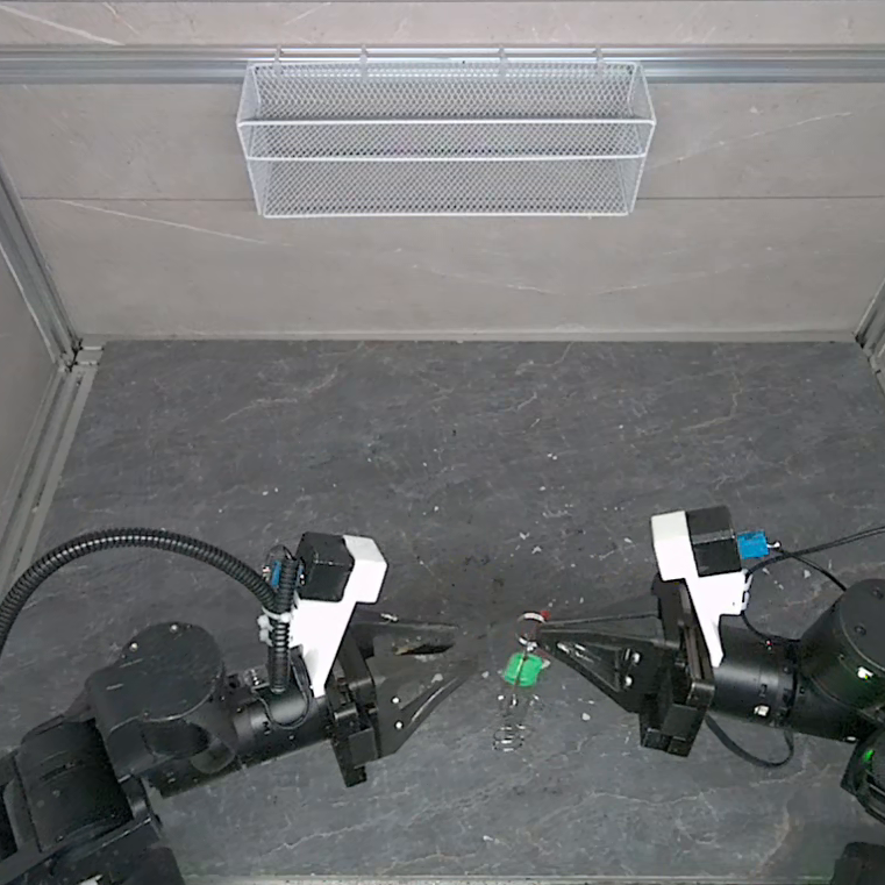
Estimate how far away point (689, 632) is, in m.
0.532
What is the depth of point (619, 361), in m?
1.209
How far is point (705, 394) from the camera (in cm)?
117.3
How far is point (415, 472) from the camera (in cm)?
108.5
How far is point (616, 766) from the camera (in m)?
0.854
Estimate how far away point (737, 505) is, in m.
1.056
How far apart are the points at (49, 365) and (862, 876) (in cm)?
116.3
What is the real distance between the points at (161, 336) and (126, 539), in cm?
86.9
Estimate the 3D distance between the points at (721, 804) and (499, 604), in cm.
29.9
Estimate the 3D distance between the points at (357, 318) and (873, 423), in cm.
72.9
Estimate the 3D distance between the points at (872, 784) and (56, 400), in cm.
110.6
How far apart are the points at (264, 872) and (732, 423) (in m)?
0.780
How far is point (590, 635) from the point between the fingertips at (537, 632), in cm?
3.5
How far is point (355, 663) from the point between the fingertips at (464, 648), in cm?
8.8
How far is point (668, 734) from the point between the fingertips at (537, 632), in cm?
9.9
